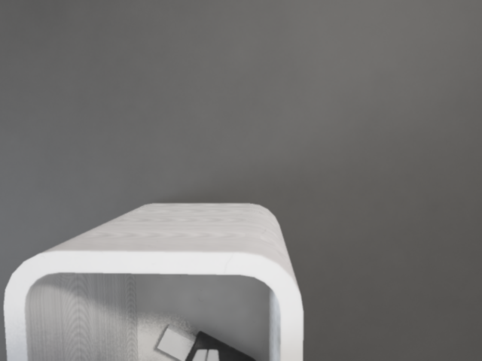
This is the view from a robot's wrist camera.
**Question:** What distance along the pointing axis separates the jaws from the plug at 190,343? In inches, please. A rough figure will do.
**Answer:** approx. 3in

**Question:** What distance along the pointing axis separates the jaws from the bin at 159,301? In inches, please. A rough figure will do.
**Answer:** approx. 3in

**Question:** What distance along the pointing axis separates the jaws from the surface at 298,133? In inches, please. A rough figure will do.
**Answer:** approx. 3in

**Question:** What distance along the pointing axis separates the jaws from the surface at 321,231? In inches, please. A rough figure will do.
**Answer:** approx. 3in

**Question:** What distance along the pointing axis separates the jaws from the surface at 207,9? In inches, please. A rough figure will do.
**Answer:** approx. 4in

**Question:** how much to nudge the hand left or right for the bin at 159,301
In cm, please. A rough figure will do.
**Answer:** left 4cm

